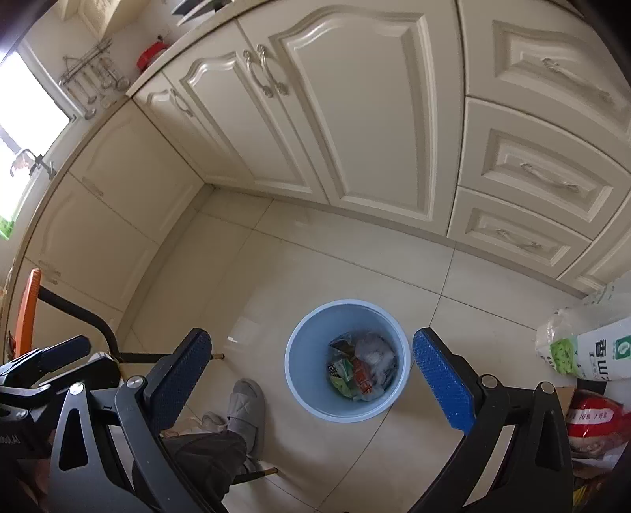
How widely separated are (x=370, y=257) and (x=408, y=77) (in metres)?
0.598

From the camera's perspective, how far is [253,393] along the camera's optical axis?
69.9 cm

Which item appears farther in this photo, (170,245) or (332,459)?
(170,245)

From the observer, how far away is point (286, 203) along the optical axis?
1049mm

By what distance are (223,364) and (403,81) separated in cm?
99.5

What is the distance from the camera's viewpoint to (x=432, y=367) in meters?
0.094

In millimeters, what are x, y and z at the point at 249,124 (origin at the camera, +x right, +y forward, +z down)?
(-185, 649, -413)

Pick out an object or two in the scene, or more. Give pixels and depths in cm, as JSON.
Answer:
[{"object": "trash", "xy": [361, 370], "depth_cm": 60.4}]

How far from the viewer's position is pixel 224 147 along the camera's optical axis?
2.726 feet

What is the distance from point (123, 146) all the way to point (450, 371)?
129.5 cm

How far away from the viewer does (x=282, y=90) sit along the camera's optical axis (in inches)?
18.57

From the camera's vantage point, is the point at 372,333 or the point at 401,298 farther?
the point at 401,298

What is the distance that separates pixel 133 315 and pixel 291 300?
990 millimetres

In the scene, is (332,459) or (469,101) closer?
(469,101)

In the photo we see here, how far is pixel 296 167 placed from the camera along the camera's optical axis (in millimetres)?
755

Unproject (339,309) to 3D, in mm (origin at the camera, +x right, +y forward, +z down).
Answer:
(66, 533, 113)

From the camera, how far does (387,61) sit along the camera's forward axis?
302mm

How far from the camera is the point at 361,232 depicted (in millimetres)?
871
